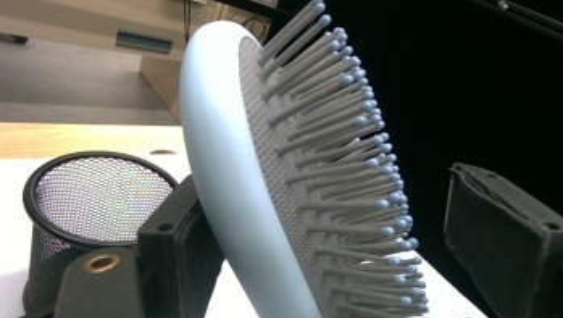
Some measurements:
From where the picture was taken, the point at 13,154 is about 37.9 centimeters away.
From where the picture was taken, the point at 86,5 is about 124.0 centimeters away.
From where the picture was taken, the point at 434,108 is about 118.2 centimeters away.
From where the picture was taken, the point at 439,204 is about 117.2 centimeters away.
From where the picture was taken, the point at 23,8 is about 116.5 centimeters away.
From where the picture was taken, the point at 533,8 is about 91.5 centimeters away.
